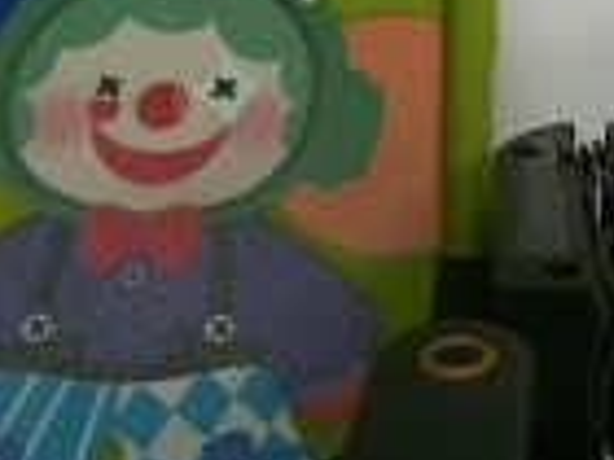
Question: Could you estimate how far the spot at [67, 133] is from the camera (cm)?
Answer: 11.2 cm

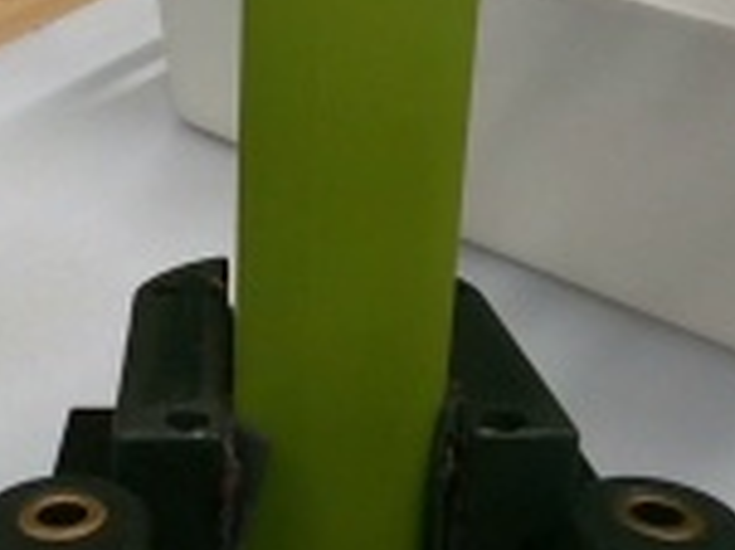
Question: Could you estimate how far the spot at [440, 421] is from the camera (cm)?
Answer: 8.3 cm

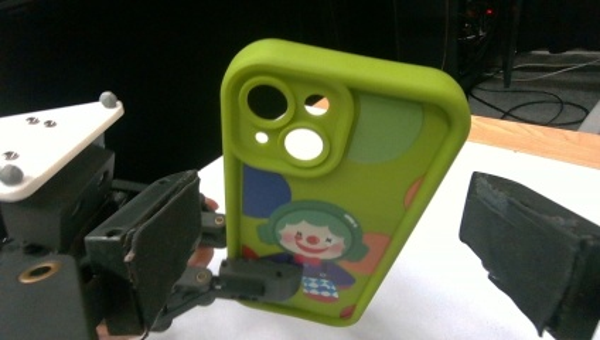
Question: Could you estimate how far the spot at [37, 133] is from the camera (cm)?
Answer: 11.7 cm

